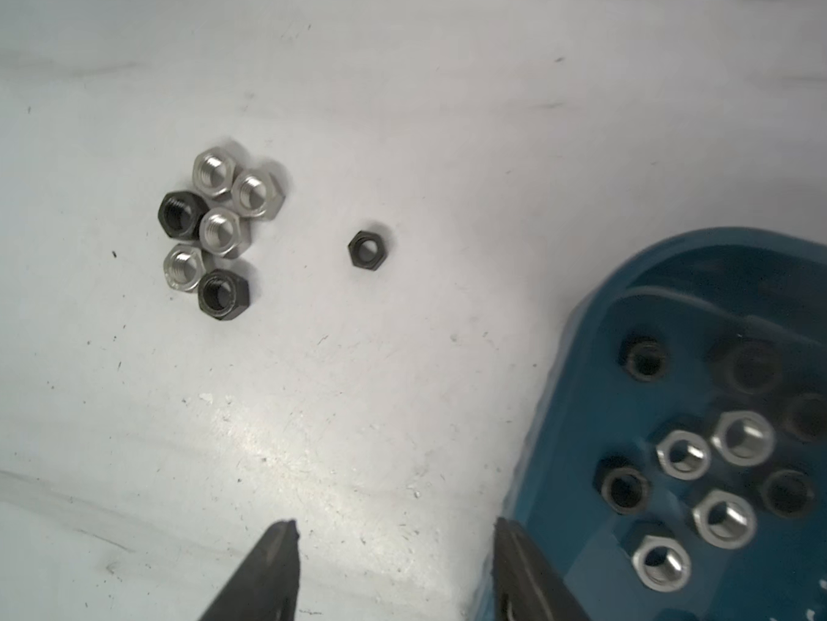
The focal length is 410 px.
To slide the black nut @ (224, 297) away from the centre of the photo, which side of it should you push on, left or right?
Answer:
right
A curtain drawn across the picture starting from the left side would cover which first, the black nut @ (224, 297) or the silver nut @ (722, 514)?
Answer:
the black nut
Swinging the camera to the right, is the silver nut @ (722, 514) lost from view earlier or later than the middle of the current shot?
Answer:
later
